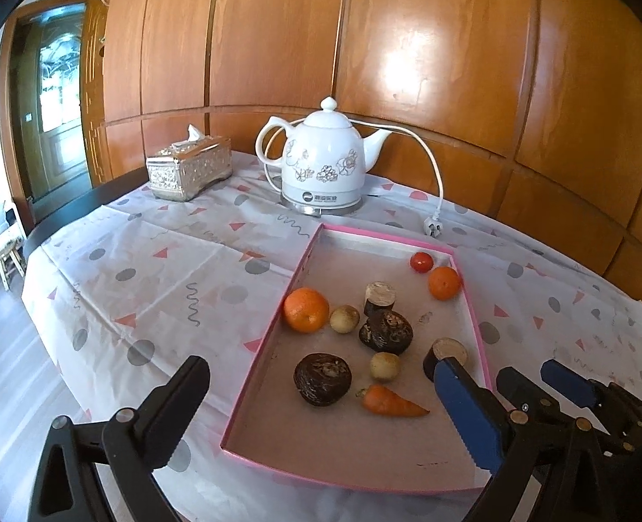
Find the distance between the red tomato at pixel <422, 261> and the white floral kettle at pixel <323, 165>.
about 20.9 centimeters
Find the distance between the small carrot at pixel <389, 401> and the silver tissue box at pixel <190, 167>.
about 50.6 centimeters
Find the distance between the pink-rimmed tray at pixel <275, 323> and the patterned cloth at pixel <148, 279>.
about 19.2 centimeters
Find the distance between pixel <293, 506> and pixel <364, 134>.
about 59.8 centimeters
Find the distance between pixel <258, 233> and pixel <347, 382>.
about 26.4 centimeters
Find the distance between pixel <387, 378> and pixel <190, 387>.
about 15.9 centimeters
